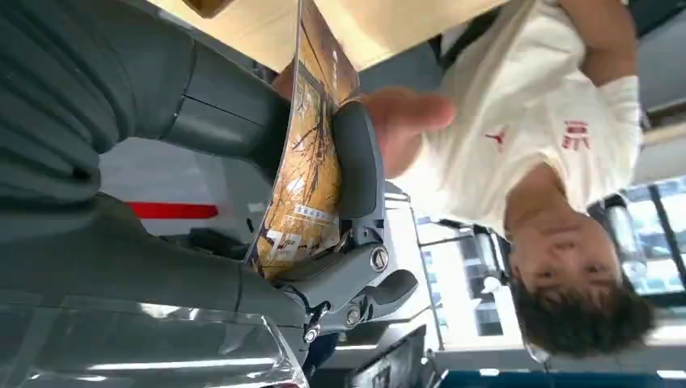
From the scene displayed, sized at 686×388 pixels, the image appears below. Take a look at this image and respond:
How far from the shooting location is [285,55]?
55.8 centimetres

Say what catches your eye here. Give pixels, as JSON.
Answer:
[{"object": "yellow-brown printed card", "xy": [306, 170]}]
